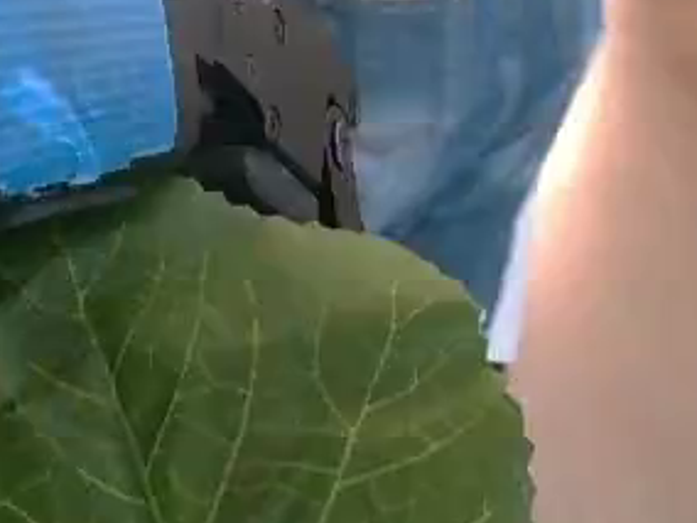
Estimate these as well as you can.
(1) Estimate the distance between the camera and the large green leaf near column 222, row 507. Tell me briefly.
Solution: Maybe 8.1 centimeters.
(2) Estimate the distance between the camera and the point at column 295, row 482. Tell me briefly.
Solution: Maybe 8.3 centimeters.
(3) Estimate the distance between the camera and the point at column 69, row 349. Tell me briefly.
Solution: Maybe 8.1 centimeters.
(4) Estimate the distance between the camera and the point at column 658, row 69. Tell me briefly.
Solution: Maybe 322.3 centimeters.
